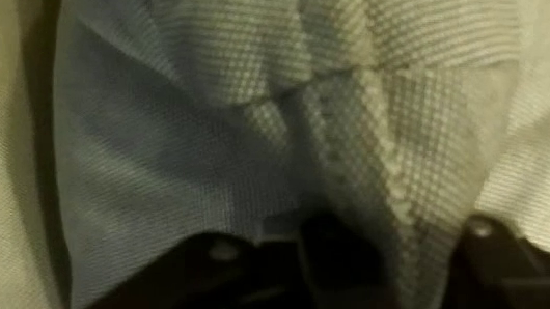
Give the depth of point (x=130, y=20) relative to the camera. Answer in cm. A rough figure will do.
17 cm.
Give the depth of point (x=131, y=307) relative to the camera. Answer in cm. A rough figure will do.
11 cm.
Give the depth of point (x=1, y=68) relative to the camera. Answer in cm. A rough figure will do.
34 cm.
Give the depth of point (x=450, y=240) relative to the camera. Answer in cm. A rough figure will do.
13 cm.
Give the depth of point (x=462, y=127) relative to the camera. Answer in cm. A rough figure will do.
14 cm.
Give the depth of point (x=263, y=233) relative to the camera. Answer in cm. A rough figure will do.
16 cm.
